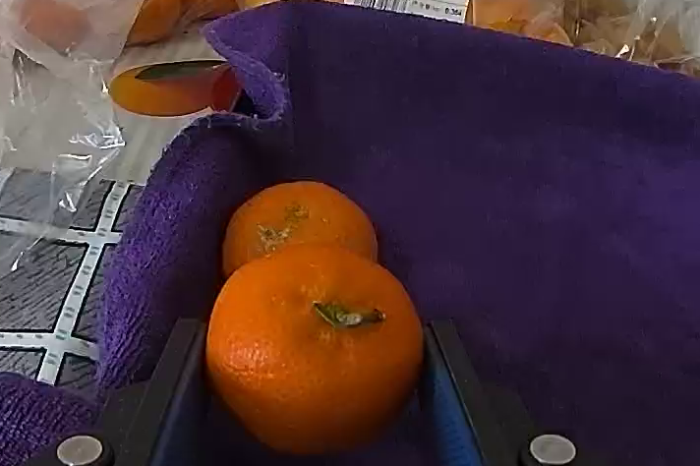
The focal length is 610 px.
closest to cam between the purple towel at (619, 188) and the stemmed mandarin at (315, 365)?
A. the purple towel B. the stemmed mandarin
B. the stemmed mandarin
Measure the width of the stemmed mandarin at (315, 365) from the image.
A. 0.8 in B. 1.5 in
B. 1.5 in
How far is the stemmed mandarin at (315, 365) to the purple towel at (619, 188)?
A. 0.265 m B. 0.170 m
B. 0.170 m
